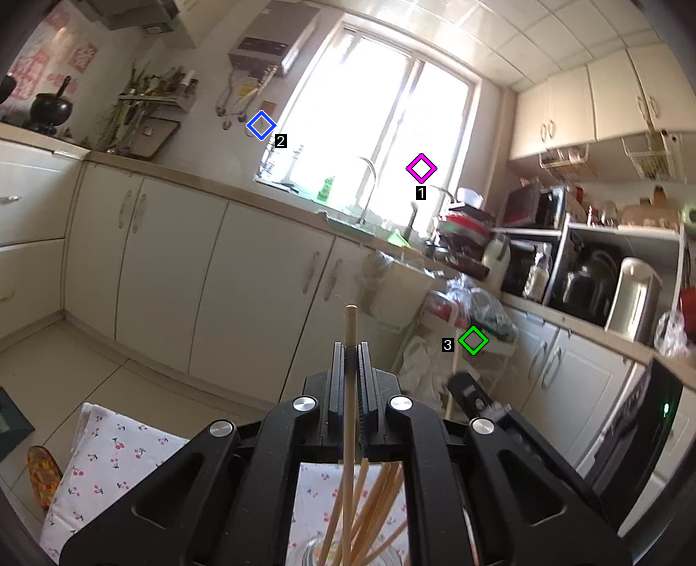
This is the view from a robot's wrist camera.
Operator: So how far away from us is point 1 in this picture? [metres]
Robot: 1.53 m.
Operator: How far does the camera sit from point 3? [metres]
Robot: 0.72 m.
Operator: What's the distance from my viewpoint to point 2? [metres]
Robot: 1.22 m.
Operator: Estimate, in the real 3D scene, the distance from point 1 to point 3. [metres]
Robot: 1.20 m.
